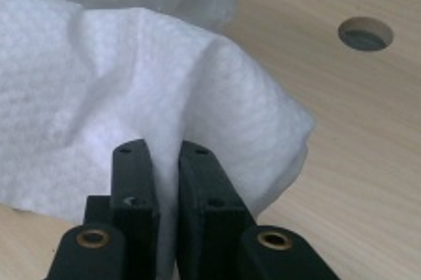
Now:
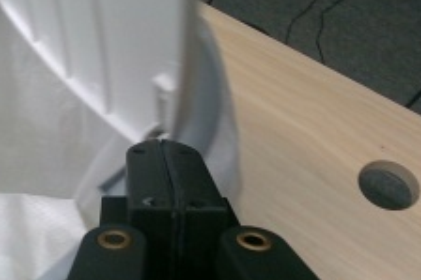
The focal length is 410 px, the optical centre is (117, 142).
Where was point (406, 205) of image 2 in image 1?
[382, 46]
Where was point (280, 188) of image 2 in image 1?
[268, 45]
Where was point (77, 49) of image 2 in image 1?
out of view
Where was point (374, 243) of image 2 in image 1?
[356, 77]
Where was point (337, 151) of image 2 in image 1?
[318, 13]
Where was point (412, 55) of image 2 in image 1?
hidden
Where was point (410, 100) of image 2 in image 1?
hidden
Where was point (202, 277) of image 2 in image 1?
on the gripper
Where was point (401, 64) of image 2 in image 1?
hidden
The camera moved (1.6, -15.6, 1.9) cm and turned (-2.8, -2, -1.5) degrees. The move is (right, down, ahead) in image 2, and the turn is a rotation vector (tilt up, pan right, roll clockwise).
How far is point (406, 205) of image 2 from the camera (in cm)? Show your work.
In image 1: (382, 46)
Lens distortion: small
Corrected for the turn = (382, 46) rotated by (2.8, 2, 1.5) degrees = (409, 29)
Shift in y = 29 - 205 = -176 px
Pixels from centre = 29 - 142 = -113 px
Depth = (focal length * move down - pixels from centre * move ahead) / shift = (410 * (-15.6) - (-113) * 1.9) / (-176) = (-6396 - (-214.7)) / (-176) = -6181.3 / (-176) = 35.1 cm
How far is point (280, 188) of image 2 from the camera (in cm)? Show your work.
In image 1: (268, 45)
Lens distortion: small
Corrected for the turn = (268, 45) rotated by (2.8, 2, 1.5) degrees = (289, 26)
Shift in y = 26 - 188 = -162 px
Pixels from centre = 26 - 142 = -116 px
Depth = (focal length * move down - pixels from centre * move ahead) / shift = (410 * (-15.6) - (-116) * 1.9) / (-162) = (-6396 - (-220.4)) / (-162) = -6175.6 / (-162) = 38.1 cm
